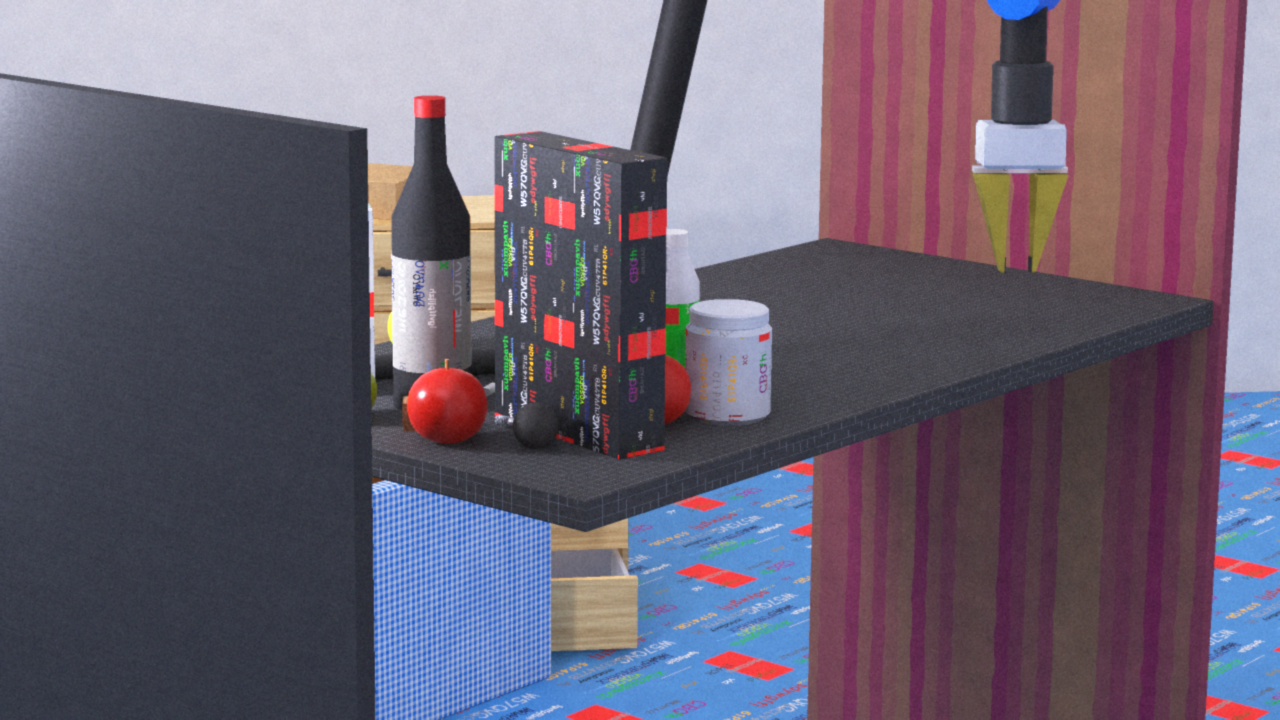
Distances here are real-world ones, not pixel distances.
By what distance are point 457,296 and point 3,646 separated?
1.758ft

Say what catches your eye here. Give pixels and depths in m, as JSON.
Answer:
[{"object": "box", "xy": [582, 288], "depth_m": 2.581}, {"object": "ball", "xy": [535, 425], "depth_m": 2.584}]

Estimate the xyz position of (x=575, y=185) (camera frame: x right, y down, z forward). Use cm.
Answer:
(-5.8, -15.8, 256.8)

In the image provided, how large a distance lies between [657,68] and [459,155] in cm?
322.3

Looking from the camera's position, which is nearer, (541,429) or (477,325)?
(541,429)

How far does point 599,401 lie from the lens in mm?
2585

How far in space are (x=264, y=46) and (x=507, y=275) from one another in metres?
3.353

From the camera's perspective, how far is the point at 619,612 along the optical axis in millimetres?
4620

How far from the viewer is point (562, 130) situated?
6.038m

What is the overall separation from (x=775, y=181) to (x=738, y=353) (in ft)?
11.429

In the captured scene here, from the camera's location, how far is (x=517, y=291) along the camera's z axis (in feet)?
8.731

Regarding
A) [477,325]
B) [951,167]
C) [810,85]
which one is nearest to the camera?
[477,325]

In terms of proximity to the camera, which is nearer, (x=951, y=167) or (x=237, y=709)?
(x=237, y=709)

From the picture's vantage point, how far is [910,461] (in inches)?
141.19

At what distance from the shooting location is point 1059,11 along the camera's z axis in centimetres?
333.0

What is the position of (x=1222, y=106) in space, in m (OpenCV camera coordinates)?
(0.661, -0.288, 3.213)

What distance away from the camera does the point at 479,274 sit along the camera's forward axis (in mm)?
4666

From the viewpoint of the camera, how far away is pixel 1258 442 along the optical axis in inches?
235.28
